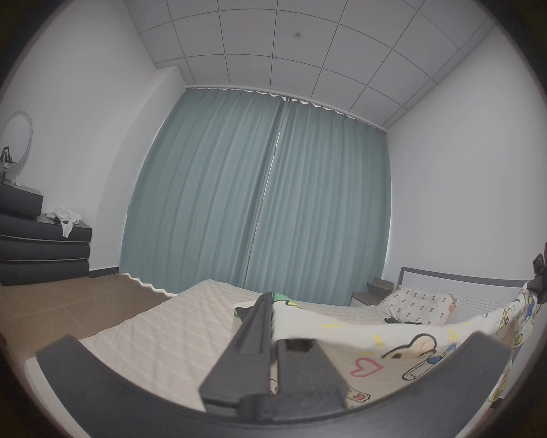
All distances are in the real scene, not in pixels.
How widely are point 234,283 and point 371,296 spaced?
162.5 centimetres

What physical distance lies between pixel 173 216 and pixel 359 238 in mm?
2149

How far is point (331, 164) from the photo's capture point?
1671 millimetres

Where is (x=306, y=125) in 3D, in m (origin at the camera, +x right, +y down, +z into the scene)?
(0.448, -1.229, 1.727)

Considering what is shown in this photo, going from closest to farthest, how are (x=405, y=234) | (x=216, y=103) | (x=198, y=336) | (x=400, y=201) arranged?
1. (x=198, y=336)
2. (x=405, y=234)
3. (x=400, y=201)
4. (x=216, y=103)

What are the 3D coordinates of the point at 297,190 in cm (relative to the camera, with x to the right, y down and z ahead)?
(27.1, -31.4, 158.9)

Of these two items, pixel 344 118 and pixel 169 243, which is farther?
pixel 344 118

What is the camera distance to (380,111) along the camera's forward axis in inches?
60.79

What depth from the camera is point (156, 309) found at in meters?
0.567

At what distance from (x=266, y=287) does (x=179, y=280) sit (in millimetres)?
948

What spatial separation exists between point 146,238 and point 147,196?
1.677 ft

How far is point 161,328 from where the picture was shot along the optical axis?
452 millimetres

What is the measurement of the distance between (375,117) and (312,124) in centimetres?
107.0

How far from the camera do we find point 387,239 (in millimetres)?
1613

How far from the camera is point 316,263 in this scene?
4.946 feet

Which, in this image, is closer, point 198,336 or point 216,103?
point 198,336

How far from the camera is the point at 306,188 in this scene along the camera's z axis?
1.602 meters

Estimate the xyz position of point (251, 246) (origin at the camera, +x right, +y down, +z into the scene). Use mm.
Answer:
(-210, 283, 1473)

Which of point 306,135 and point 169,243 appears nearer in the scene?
point 169,243

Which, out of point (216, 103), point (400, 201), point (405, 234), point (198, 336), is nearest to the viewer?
point (198, 336)

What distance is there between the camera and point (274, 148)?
164.0 centimetres

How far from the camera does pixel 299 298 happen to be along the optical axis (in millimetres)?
1446

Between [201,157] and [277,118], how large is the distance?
1086mm
